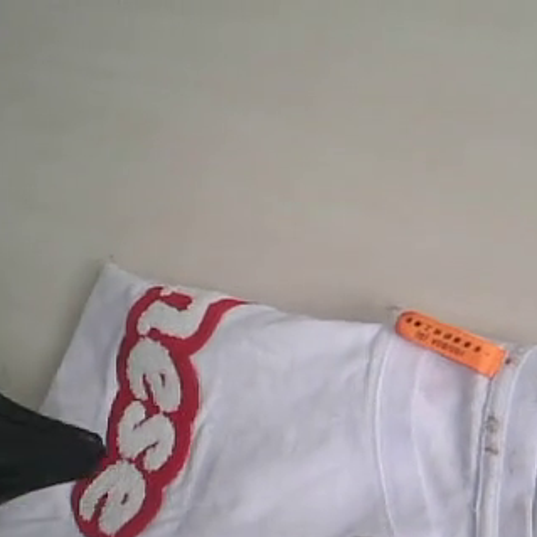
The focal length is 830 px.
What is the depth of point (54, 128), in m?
0.634
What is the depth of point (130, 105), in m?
0.598
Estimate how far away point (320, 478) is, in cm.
42.3
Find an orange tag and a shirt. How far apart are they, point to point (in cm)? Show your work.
Orange tag: at (450, 344), depth ≈ 40.3 cm
Shirt: at (297, 455), depth ≈ 43.3 cm
Offset in the image plane ≈ 9.5 cm
Depth offset = 43.3 - 40.3 = 3.0 cm
Total distance = √(offset in the image plane² + depth offset²) = √(9.5² + 3.0²) = 10.0 cm
